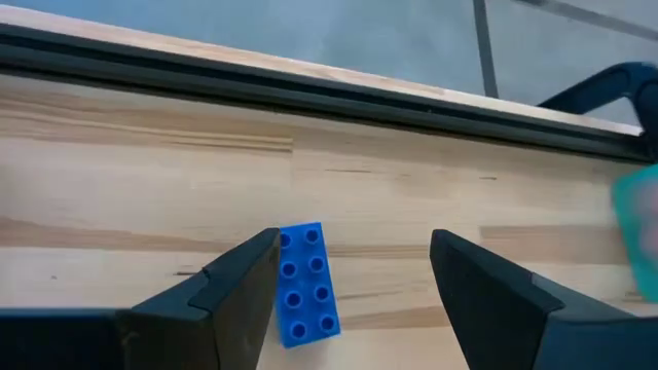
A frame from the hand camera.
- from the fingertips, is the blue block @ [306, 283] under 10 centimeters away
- yes
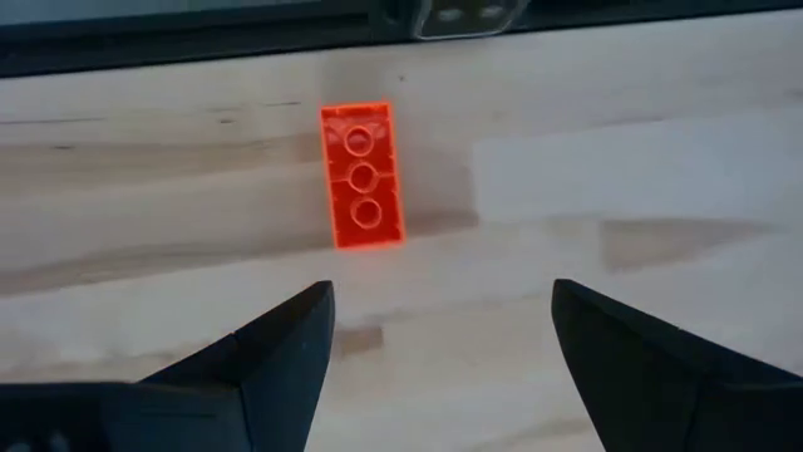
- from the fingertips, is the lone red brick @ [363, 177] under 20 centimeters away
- yes
